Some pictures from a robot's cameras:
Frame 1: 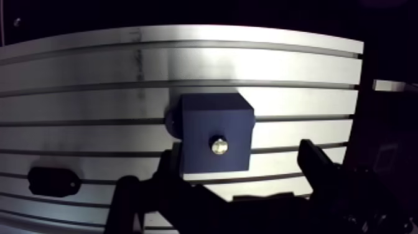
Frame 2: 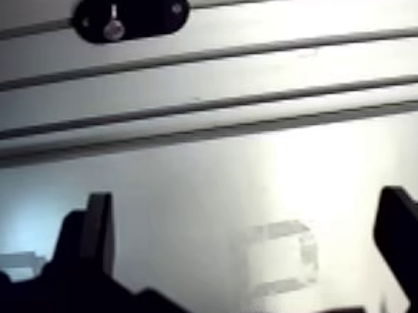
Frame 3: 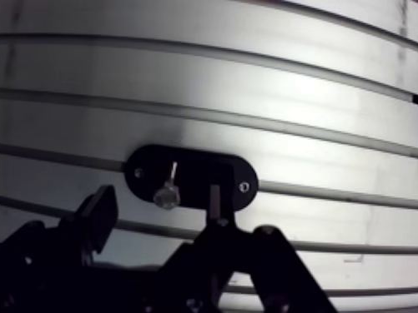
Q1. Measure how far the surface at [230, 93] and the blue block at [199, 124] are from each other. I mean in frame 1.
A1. about 0.079 m

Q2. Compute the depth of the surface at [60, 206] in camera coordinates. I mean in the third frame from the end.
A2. about 0.357 m

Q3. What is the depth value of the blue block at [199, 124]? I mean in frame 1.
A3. about 0.244 m

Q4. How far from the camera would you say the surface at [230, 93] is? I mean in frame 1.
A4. about 0.301 m

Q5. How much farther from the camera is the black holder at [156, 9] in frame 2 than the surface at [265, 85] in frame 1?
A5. 0.155 m

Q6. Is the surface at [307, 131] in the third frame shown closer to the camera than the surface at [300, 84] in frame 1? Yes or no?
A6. yes

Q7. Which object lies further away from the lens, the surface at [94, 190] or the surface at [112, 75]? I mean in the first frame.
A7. the surface at [94, 190]

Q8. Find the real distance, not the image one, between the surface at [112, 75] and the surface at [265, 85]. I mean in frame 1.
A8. about 0.203 m

